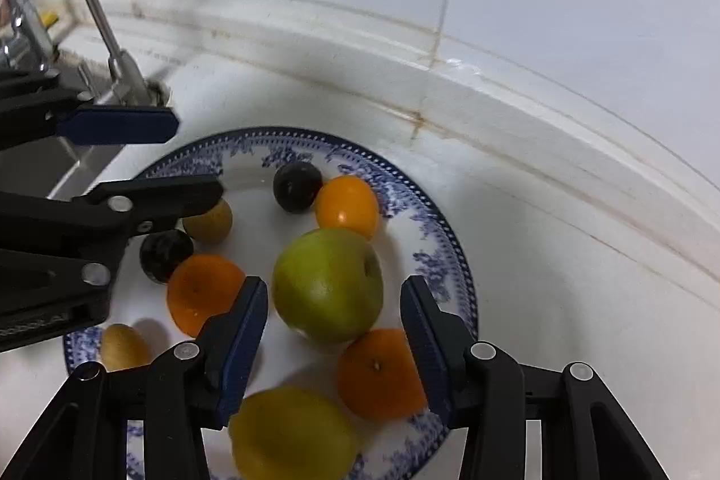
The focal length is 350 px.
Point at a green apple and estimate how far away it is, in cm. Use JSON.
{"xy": [329, 283], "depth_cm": 12.7}
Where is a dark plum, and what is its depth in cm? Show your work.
Location: (295, 185)
Edges: (283, 209), (307, 162)
Apparent size = sqrt((307 - 283)^2 + (209 - 162)^2) = 53 px
Actual size: about 2.9 cm
Distance from the camera = focal length * actual size / apparent size = 350 * 2.9 / 53 = 19.2 cm
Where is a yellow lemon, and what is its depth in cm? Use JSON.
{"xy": [292, 440], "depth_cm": 9.6}
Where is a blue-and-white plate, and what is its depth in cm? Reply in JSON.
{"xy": [448, 249], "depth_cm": 17.1}
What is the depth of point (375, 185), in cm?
19.6
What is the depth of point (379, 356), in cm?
12.4
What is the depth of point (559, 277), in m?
0.173
